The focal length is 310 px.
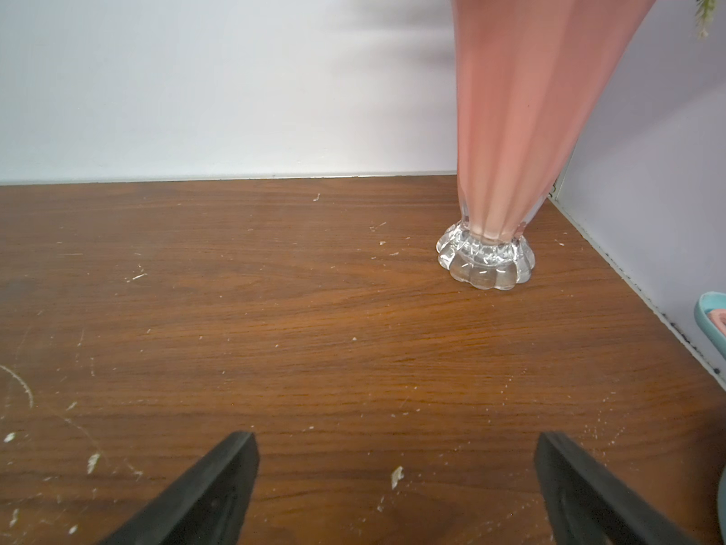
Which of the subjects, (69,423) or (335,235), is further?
(335,235)

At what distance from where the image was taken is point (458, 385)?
20.6 cm

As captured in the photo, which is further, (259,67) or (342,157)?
(342,157)

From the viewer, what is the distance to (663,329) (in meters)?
0.235

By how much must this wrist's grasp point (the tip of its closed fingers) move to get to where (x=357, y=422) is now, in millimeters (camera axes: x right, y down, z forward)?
(-10, 37, 96)

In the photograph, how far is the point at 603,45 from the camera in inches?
6.33

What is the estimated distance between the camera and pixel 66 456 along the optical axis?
0.187m

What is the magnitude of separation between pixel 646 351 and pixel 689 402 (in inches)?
1.54

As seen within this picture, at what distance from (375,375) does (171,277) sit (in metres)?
0.222

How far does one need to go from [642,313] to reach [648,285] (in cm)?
6.9

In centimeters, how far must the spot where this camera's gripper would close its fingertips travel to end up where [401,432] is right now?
10.0

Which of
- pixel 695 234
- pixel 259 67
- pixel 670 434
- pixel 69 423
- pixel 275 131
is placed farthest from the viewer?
pixel 275 131

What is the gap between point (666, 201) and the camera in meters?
0.276

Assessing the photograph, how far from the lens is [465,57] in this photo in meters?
0.177

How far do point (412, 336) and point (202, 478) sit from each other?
18.3 centimetres

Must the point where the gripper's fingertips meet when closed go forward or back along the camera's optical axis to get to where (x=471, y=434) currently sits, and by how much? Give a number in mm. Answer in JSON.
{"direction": "forward", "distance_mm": 87}

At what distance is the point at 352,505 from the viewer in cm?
15.9

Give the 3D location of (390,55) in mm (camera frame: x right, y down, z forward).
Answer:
(35, -243, 366)

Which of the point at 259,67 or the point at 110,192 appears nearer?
the point at 259,67

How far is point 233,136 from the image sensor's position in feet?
1.407

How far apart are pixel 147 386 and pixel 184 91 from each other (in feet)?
1.126

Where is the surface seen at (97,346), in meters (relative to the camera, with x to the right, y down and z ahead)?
(-0.202, 0.053, 0.247)

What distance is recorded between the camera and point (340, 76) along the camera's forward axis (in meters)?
0.381

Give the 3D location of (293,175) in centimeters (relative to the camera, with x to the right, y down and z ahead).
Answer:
(-10.0, -13.3, 46.1)

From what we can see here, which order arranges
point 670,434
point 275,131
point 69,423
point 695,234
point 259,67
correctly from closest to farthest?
1. point 670,434
2. point 69,423
3. point 695,234
4. point 259,67
5. point 275,131

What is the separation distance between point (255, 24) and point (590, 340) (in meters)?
0.449

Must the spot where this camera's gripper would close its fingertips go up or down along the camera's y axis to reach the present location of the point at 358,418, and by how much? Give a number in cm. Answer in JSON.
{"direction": "down", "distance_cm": 3.5}
